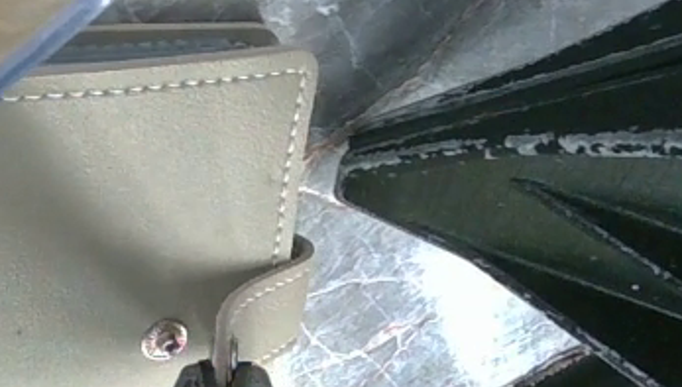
### How far is point (128, 325) from where the picture was taken (centimeters)? Number only.
14.7

### Can you tell how far point (95, 291) is from the camera (centimeters)? Number only.
14.1

### Range to point (368, 87) (centimeters)? Number only.
16.8

### Does point (350, 362) appear closer to the camera than point (474, 10) in this picture? Answer yes or no.
No

### How much distance separates the camera from point (354, 128) (centimeters)? Number only.
17.1

### distance camera point (152, 372)
[centimeters] Number only.
15.5

